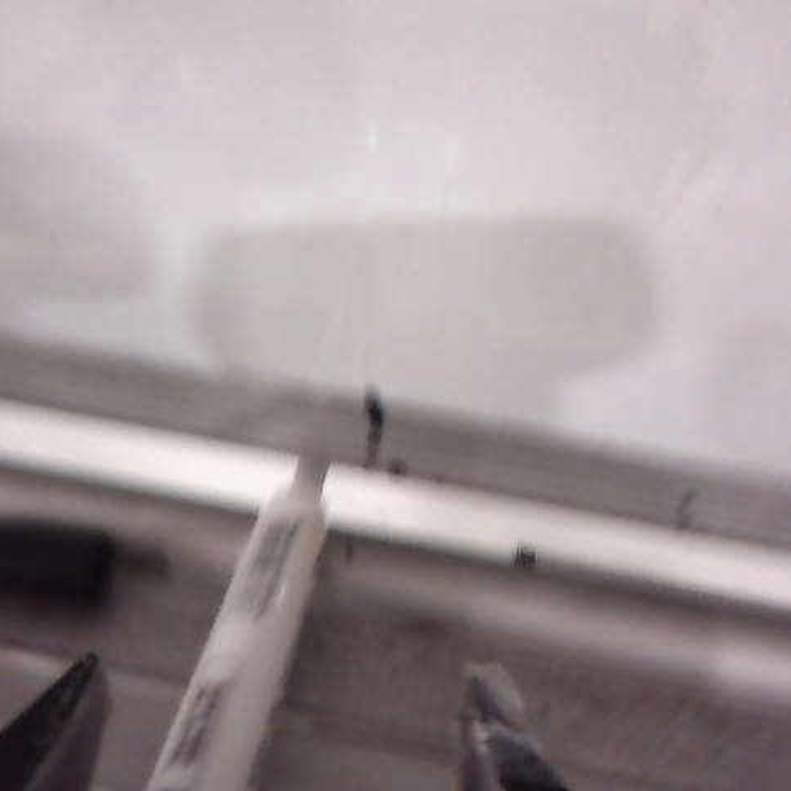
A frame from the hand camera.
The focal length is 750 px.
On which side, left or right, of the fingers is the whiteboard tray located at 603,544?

The answer is right.

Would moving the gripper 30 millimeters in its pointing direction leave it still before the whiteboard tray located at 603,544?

Yes.

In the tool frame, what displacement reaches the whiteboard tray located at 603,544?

Move 60 millimeters to the right, 25 millimeters down and 54 millimeters forward.

